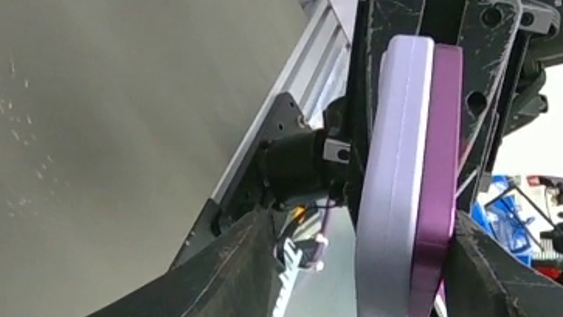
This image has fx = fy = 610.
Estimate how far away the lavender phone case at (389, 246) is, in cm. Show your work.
Physical size ~ 1.3 cm
Opposite edges: (355, 243), (412, 248)
Size in the image = sqrt((412 - 355)**2 + (248 - 243)**2) = 57 px
Distance from the camera = focal length * physical size / size in the image = 610 * 1.3 / 57 = 13.9 cm
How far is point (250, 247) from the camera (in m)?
0.120
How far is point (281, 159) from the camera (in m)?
0.535
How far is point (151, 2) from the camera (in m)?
0.480
